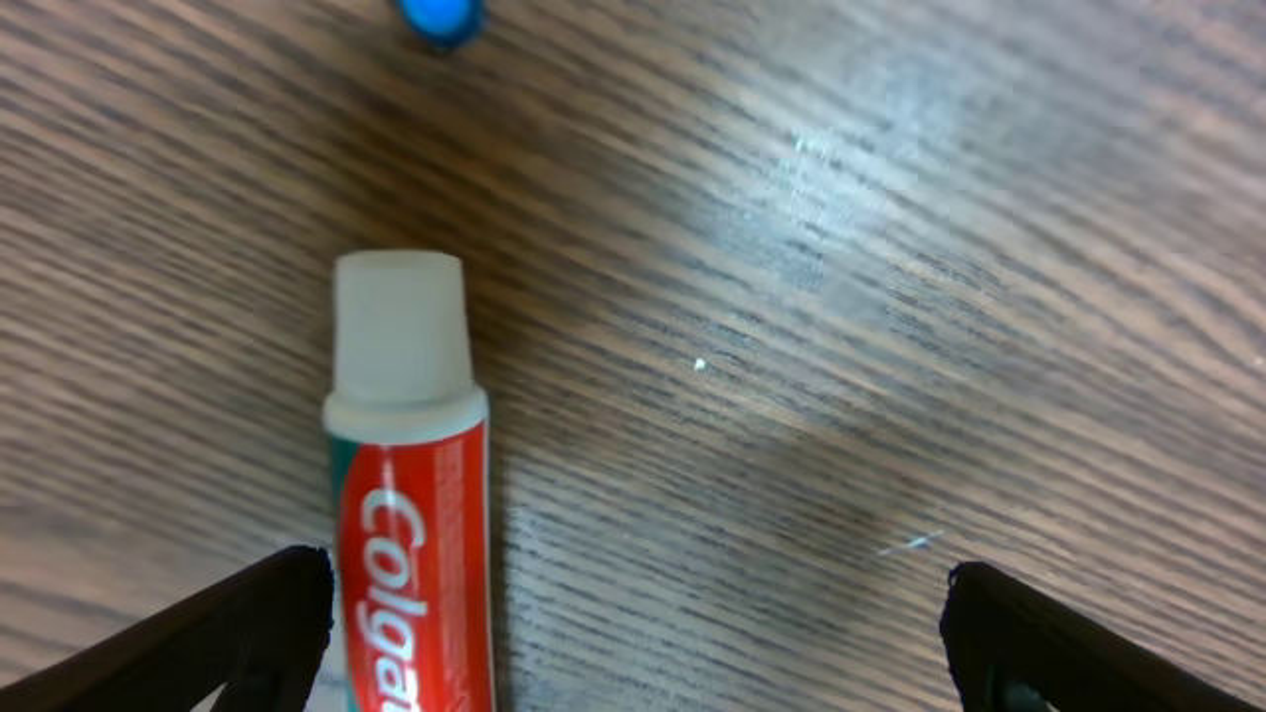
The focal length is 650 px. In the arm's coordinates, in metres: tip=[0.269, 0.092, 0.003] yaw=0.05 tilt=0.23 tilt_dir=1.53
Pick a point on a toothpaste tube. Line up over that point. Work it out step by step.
Toothpaste tube: at (406, 534)
Going straight down, the gripper lands at: (628, 537)
Gap right in the picture ≈ -0.032 m
Gap up in the picture ≈ 0.011 m
Picture right, in the arm's axes = (cos(yaw), sin(yaw)) = (cos(0.05), sin(0.05)) = (0.999, 0.050)
Picture up, in the arm's axes = (-sin(yaw), cos(yaw)) = (-0.050, 0.999)
Move = gap right × picture right + gap up × picture up = -0.032 × (0.999, 0.050) + 0.011 × (-0.050, 0.999) = (-0.033, 0.009) m
Goal = tip + move = (0.269, 0.092) + (-0.033, 0.009) = (0.236, 0.101) m
Length of the move = √((-0.033)² + 0.009²) = 0.034 m
Lined up before the move (within 0.02 m)? 0.034 ≥ 0.02, so no
